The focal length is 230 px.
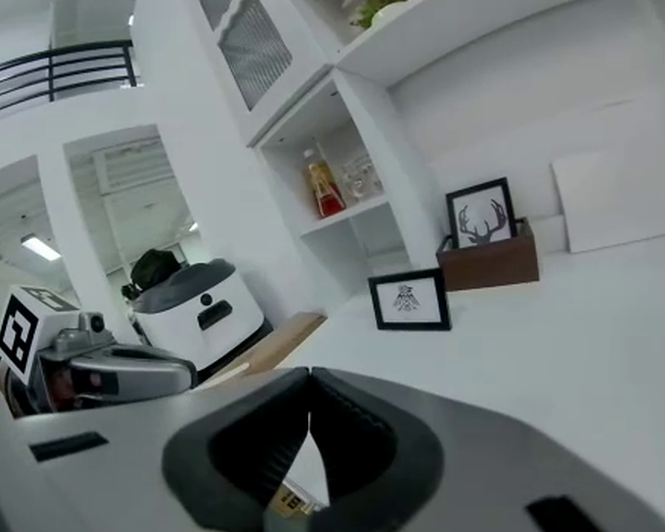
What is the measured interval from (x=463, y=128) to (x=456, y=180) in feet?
0.410

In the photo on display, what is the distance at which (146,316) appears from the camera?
31.97 inches

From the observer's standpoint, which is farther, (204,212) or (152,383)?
(204,212)

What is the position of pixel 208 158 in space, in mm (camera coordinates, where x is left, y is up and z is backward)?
(677, 592, -1089)

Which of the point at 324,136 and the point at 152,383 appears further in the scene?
the point at 324,136

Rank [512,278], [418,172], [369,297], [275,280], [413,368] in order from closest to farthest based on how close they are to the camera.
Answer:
[413,368]
[512,278]
[418,172]
[369,297]
[275,280]

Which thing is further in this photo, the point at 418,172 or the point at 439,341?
the point at 418,172

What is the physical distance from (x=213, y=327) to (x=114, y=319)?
0.990m

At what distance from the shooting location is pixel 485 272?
1.422ft

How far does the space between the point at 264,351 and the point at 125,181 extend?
2918mm

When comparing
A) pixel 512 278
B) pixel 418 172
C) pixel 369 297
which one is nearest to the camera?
pixel 512 278

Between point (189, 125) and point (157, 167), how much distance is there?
185.8 cm

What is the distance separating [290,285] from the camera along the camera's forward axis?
1051 mm

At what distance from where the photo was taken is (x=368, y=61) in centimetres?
34.2

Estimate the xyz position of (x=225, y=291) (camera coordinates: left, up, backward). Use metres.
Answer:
(0.491, -0.118, -0.987)

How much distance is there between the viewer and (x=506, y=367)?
26.0 cm

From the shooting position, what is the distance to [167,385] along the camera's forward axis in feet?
0.448

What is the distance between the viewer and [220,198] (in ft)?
3.806

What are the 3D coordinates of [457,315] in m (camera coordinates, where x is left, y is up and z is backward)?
(-0.240, -0.095, -0.412)

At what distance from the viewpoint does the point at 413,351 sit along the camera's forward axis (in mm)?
377

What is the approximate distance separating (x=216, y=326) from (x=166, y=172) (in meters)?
2.716

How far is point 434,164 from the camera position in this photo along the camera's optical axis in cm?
53.1

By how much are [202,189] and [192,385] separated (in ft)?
4.764
